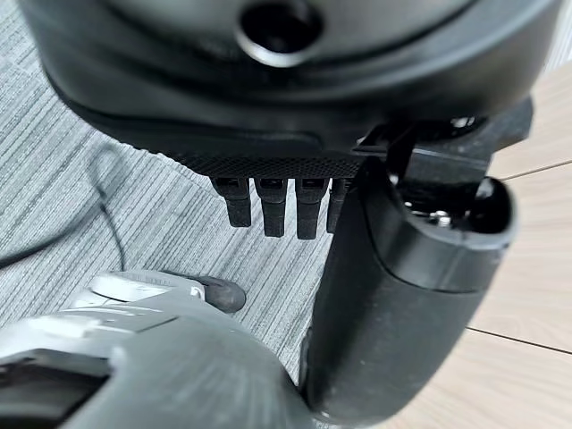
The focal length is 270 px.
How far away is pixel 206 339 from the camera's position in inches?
4.33

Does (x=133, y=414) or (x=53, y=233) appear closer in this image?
(x=133, y=414)

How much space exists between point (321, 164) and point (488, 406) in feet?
1.872

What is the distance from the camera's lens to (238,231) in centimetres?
60.1

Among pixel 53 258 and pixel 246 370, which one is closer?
pixel 246 370

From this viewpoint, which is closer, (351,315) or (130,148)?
(351,315)

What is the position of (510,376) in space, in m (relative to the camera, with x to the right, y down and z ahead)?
(0.343, 0.244, 0.431)

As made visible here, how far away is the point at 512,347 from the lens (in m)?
0.452

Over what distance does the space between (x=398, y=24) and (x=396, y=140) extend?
0.025 m

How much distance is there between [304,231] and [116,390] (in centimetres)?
13.0

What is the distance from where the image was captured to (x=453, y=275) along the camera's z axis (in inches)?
2.02

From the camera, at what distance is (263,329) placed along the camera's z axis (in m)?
0.604

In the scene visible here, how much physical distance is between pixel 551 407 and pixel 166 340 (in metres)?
0.515

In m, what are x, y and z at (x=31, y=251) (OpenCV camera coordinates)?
(-0.479, 0.049, 0.486)

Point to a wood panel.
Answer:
(537, 222)

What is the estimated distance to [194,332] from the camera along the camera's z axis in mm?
113

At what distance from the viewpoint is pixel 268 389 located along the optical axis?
88 mm

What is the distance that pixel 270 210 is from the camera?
0.165m
